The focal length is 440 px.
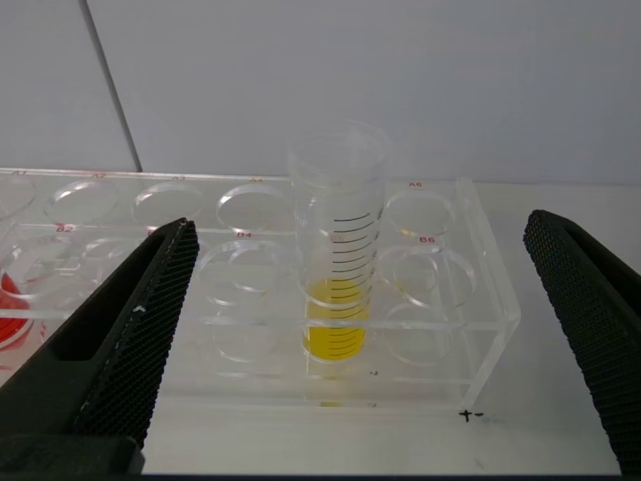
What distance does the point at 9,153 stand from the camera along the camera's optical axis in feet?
1.035

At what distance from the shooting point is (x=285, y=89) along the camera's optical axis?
27.6cm

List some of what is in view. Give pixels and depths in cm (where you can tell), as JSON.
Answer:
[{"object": "rack", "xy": [488, 314]}, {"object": "yellow tube", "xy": [334, 268], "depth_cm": 14.7}]

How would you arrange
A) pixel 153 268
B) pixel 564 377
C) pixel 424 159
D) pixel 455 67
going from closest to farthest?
pixel 153 268
pixel 564 377
pixel 455 67
pixel 424 159

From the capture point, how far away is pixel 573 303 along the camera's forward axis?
0.100 meters

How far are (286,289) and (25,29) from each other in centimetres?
21.4

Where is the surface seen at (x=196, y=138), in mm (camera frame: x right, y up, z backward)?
(-85, 70, -302)

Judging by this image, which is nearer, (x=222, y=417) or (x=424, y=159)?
(x=222, y=417)

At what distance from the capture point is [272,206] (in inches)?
11.33

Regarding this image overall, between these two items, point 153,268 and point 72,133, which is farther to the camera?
point 72,133

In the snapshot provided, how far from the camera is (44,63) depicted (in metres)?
0.268

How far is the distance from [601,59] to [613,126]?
0.053 metres

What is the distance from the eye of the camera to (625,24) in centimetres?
24.5

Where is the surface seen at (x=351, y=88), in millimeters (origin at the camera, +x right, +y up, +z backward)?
(20, 96, -275)

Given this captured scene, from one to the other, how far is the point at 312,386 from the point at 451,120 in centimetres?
19.4

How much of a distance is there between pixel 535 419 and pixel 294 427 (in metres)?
0.108

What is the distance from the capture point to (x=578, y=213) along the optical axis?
299 millimetres

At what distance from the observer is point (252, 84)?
0.900ft
